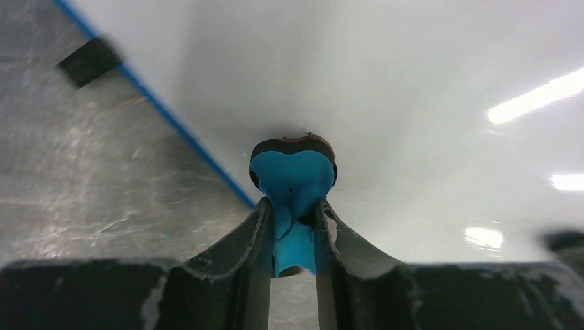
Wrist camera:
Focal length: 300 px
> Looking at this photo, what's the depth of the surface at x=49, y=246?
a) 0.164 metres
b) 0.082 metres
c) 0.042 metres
a
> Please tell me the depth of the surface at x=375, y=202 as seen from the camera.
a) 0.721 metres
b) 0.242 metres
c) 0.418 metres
b
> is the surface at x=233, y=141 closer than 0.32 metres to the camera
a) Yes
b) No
a
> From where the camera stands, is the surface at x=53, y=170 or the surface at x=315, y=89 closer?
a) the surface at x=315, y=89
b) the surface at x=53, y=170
b
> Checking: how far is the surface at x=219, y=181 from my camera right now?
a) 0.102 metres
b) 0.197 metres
b
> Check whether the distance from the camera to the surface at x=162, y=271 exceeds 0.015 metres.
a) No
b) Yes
b
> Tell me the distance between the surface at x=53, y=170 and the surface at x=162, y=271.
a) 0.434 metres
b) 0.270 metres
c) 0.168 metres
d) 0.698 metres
c
